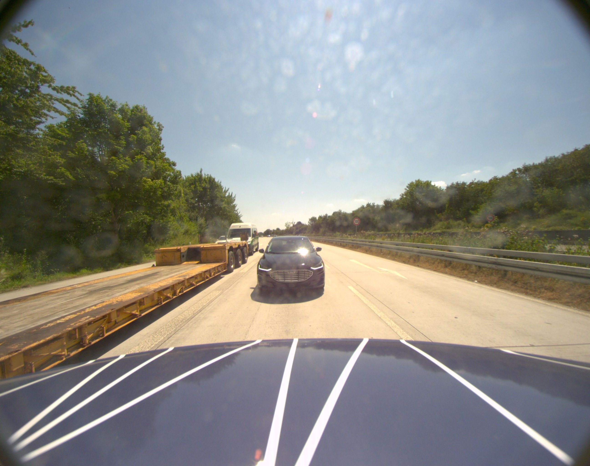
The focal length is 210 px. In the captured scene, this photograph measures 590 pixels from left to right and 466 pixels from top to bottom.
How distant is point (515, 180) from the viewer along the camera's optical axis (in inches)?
837

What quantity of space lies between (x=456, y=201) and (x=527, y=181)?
942cm

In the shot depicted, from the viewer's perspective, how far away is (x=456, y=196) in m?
29.6

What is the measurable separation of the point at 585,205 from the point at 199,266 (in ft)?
91.3

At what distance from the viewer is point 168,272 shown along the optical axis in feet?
23.1

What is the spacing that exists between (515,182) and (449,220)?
754 cm

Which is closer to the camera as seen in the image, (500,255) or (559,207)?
(500,255)

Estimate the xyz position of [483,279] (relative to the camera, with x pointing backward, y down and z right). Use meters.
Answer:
(-6.19, 1.31, 5.59)

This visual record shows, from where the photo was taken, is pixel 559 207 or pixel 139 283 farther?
pixel 559 207

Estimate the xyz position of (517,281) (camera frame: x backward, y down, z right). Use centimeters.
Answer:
(-576, 128, 613)

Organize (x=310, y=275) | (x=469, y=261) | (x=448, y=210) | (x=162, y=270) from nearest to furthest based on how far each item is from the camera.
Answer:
(x=310, y=275) < (x=469, y=261) < (x=162, y=270) < (x=448, y=210)

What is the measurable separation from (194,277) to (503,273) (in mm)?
8490

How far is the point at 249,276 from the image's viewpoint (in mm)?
8424

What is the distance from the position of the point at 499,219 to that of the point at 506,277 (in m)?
23.4

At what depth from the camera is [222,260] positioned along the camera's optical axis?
25.9ft

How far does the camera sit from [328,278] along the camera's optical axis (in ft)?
24.7

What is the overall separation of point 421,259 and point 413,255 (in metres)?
0.80

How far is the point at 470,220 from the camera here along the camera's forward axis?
2611 cm

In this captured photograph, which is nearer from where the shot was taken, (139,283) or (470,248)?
(139,283)

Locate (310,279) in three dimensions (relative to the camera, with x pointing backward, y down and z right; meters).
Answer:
(-4.77, 1.02, 0.32)

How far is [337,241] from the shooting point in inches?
952

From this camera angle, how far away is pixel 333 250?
18.5 metres

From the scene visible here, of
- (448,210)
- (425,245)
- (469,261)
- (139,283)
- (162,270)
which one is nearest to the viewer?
(139,283)
